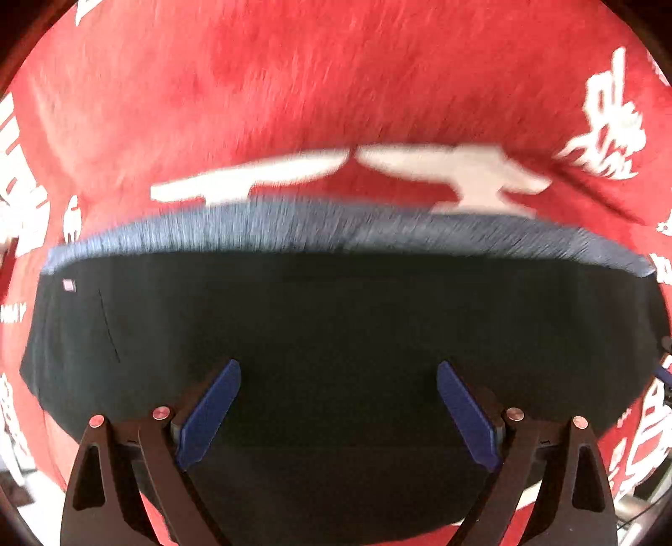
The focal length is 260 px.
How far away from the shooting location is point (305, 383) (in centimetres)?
12.4

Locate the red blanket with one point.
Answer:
[252,93]

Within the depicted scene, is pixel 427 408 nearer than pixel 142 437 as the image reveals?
No

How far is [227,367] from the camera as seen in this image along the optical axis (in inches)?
4.15

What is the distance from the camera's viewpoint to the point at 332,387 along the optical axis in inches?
4.84

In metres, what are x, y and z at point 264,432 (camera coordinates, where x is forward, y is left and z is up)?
(0.114, 0.037, -0.075)

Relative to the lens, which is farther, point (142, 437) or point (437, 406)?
point (437, 406)

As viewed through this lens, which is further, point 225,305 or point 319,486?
point 225,305

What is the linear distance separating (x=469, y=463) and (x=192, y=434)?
13.2cm

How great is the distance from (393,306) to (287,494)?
117 millimetres

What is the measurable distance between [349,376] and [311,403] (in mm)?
24

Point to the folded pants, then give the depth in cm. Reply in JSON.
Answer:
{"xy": [336, 328], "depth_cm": 13.4}

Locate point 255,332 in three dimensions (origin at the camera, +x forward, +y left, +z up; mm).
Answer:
(133, 44, -25)

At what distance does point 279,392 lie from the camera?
122mm

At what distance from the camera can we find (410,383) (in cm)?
12.2

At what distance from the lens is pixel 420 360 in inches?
4.98

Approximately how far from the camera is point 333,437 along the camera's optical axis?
113 mm

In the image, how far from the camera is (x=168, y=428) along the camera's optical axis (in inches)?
2.45

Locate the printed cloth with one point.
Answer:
(294,84)

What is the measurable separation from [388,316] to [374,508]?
10.5 cm
